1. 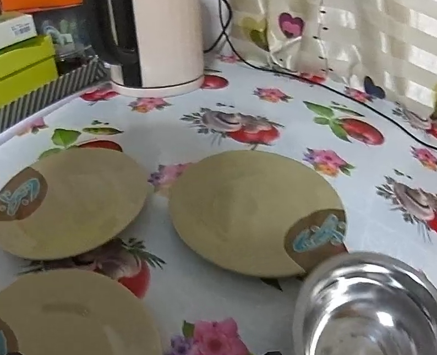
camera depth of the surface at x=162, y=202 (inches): 11.9
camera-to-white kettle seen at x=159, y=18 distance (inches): 16.3
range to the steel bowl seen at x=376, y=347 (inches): 7.9
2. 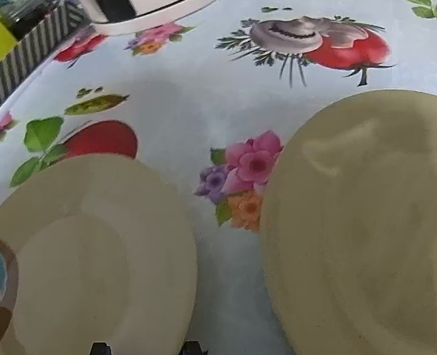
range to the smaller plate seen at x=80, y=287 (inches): 5.5
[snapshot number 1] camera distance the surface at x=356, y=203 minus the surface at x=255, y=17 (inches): -8.2
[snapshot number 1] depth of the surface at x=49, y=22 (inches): 22.5
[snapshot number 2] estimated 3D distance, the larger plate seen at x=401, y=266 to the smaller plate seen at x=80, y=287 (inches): 5.5
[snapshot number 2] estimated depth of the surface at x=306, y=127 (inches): 5.9
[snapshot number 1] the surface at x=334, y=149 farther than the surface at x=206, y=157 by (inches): 2.6
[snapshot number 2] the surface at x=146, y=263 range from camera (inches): 5.2
